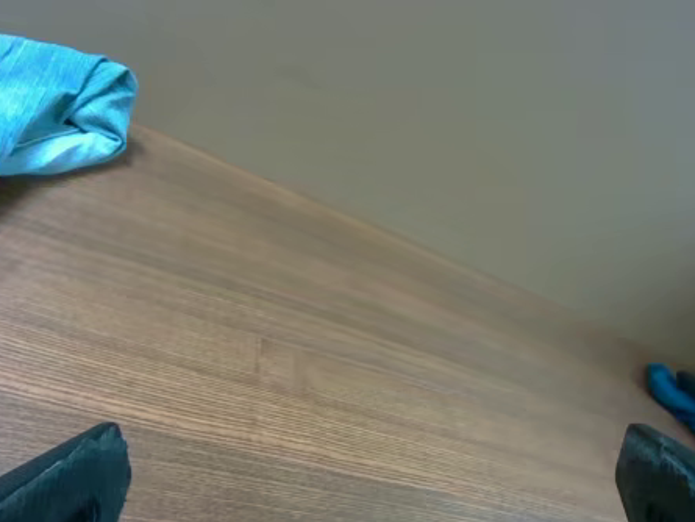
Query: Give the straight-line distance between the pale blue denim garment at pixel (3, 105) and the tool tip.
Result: 0.393 m
